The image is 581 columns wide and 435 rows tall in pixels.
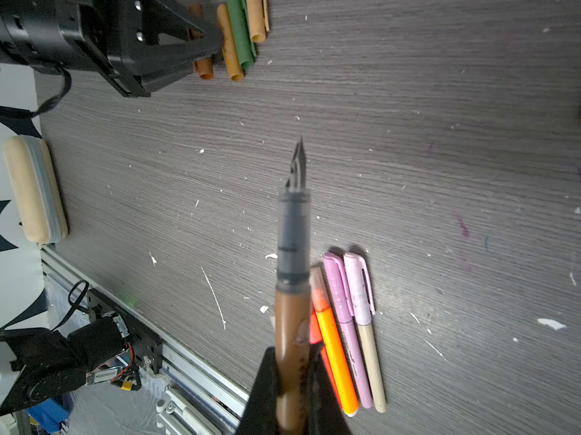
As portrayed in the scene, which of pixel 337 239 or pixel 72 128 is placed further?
pixel 72 128

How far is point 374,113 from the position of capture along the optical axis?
184mm

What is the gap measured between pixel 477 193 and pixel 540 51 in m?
0.079

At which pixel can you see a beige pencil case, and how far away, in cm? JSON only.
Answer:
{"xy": [33, 189], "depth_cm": 42.1}

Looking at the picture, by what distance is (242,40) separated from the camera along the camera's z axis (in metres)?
0.215

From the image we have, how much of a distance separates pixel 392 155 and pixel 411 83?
0.153 feet

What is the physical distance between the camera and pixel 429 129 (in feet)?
0.557

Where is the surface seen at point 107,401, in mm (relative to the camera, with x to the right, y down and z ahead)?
(-377, 357, 504)

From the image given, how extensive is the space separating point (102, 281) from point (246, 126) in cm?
39.9

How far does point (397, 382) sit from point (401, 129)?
0.198m

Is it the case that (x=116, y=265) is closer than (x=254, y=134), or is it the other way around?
(x=254, y=134)

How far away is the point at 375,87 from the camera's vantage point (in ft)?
0.593

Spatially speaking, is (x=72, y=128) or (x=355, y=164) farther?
(x=72, y=128)

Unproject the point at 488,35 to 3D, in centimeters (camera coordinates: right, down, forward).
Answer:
(12.0, -10.3, 14.8)

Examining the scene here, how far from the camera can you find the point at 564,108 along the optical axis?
13.8 centimetres

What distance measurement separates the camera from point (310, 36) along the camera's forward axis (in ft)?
0.646

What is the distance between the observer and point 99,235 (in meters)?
0.413

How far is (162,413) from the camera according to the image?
1.151 feet
